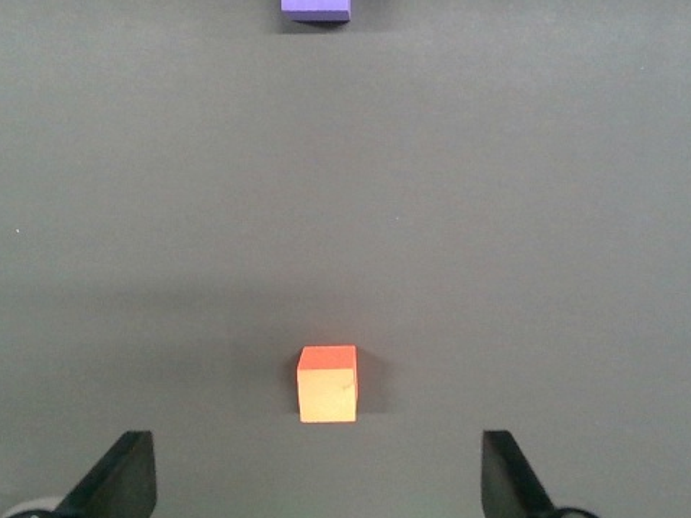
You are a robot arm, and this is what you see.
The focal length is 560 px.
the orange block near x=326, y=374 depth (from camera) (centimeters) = 58.5
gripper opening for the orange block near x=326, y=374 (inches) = 2.4
